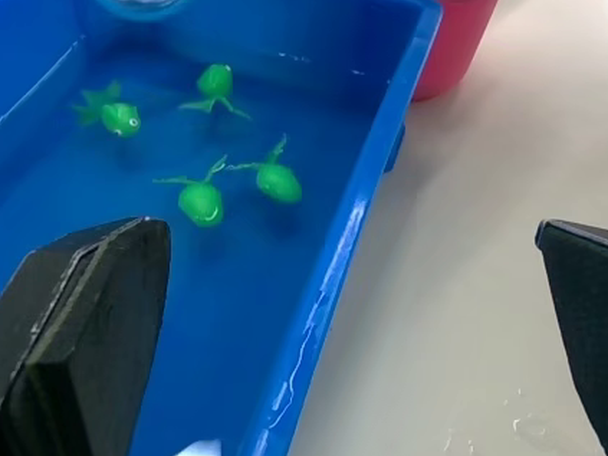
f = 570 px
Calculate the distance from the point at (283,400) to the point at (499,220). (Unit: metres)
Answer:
0.187 m.
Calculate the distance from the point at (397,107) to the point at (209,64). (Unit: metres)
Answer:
0.135 m.
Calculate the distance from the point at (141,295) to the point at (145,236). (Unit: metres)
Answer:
0.009 m.
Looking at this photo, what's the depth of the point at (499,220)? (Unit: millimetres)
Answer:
288 mm.
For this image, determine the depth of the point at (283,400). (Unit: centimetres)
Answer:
14.1 cm.
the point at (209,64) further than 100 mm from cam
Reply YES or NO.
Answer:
YES.
